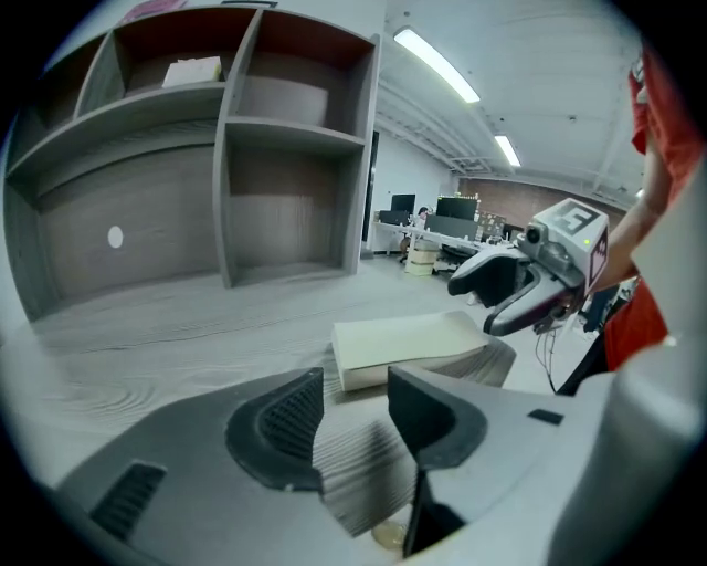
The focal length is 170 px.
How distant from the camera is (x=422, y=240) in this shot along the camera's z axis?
92.72 inches

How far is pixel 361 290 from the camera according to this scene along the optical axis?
0.304 meters

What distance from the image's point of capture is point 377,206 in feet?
10.092

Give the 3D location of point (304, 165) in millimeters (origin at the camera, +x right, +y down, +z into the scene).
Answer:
(-121, -281, 337)

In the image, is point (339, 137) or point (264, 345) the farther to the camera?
point (339, 137)

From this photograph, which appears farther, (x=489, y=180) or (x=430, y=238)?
(x=489, y=180)

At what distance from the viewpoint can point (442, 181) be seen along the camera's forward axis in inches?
139.63

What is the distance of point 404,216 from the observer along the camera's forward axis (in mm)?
2492

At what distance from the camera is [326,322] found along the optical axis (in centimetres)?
20.5

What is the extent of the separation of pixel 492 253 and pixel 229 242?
0.429m

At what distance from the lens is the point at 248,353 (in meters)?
0.141

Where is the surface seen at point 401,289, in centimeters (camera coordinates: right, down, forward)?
(9.3, 1.2, 32.9)

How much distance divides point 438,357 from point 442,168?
15.920ft

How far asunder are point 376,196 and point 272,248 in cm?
311.3

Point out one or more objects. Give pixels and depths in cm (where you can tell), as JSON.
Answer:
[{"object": "white box", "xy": [194, 72]}, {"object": "case", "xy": [403, 343], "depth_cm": 14.2}]

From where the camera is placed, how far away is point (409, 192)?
3.278 m

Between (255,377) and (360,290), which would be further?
(360,290)

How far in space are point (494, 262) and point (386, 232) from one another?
3.328 metres
